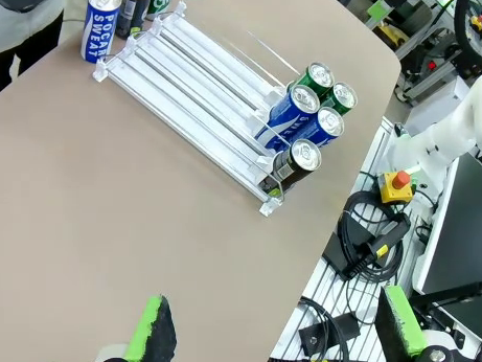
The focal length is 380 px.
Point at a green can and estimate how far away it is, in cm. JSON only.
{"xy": [341, 97], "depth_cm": 60.3}
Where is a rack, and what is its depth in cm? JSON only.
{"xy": [212, 99], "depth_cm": 65.6}
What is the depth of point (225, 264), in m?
0.57
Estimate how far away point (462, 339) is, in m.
0.84
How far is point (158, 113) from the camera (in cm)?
60.2
